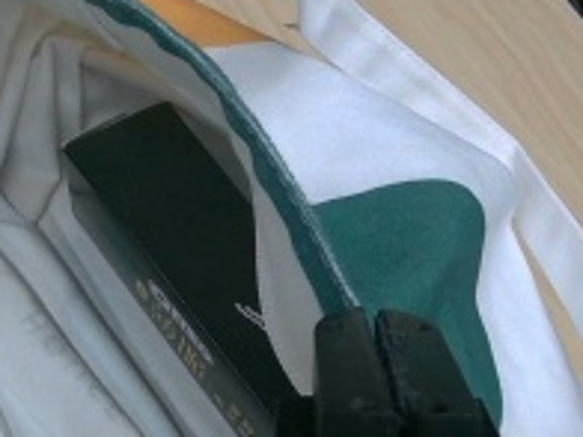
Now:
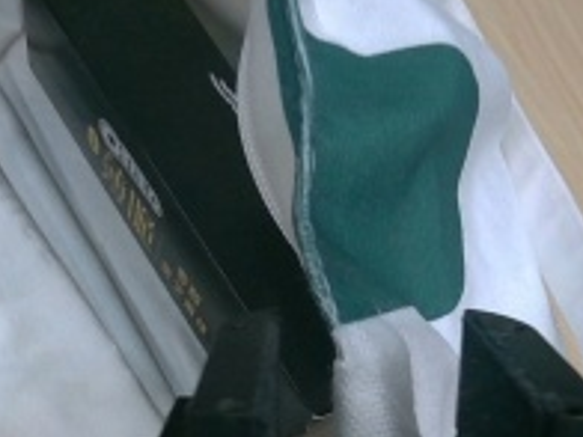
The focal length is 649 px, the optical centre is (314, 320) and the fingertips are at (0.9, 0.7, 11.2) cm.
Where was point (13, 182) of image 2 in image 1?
[76, 346]
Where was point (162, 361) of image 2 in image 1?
out of view
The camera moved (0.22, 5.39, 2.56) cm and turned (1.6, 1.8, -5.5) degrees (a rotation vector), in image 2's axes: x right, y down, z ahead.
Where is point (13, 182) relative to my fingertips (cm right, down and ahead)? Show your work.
In image 1: (76, 346)
Lens distortion: small
Corrected for the turn = (76, 346) rotated by (-1.6, -1.8, 5.5) degrees = (50, 340)
Disparity in y = 340 - 182 = 158 px
Pixels from centre = 340 - 320 = 20 px
Depth = (focal length * move down - pixels from centre * move ahead) / disparity = (649 * 5.39 - 20 * 2.56) / 158 = (3498.11 - 51.2) / 158 = 3446.91 / 158 = 21.8 cm
Right of the camera = (x - centre x) * depth / focal length = (13 - 314) * 21.8 / 649 = -10.1 cm
Down from the camera = (y - centre y) * depth / focal length = (182 - 320) * 21.8 / 649 = -4.6 cm
From the fingertips = (right, down, depth) - fingertips = (-10.1, -4.6, 21.8) - (0.9, 0.7, 11.2) = (-11.0, -5.3, 10.6) cm
Between the fingers? no
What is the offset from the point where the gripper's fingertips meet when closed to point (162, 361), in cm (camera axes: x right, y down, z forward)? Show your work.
In image 1: out of view, so can't triangulate
Depth by eye ≈ 23.3 cm
Right of the camera = (x - centre x) * depth / focal length = (162 - 314) * 23.3 / 649 = -5.5 cm
Down from the camera = (y - centre y) * depth / focal length = (361 - 320) * 23.3 / 649 = 1.5 cm
From the fingertips = (right, down, depth) - fingertips = (-5.5, 1.5, 23.3) - (0.9, 0.7, 11.2) = (-6.4, 0.8, 12.1) cm
Between the fingers? no
